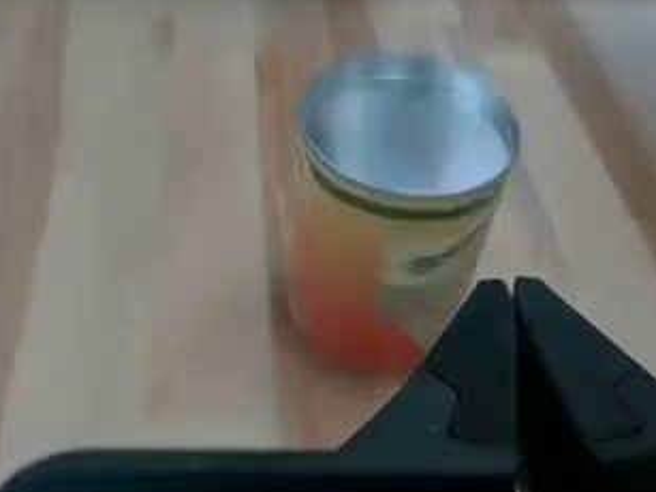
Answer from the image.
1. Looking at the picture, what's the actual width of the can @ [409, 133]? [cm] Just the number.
6.3
